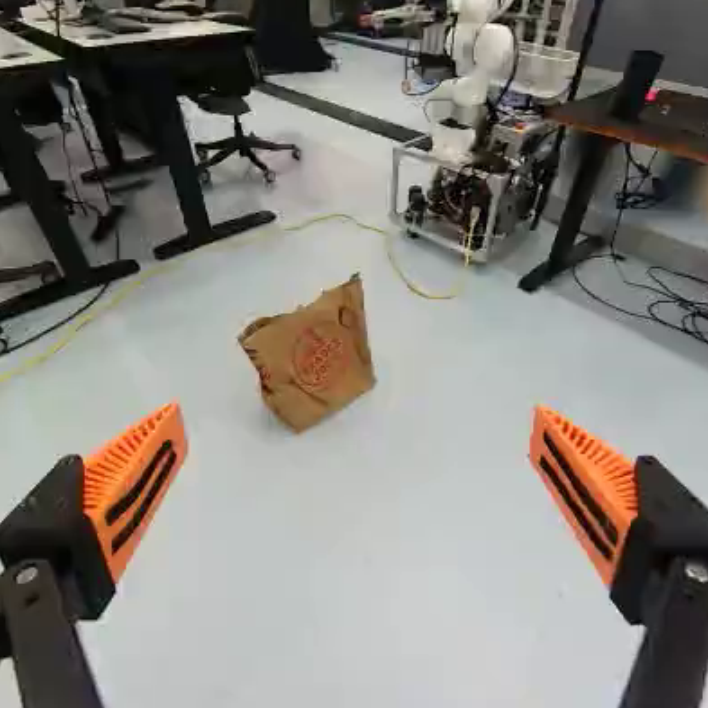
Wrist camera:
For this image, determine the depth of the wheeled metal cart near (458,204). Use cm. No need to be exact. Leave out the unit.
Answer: 178
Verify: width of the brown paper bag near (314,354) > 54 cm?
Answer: No
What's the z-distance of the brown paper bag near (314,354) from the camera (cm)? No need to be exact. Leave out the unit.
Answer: 116
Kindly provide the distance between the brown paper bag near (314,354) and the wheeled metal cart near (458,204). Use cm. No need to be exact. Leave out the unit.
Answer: 100
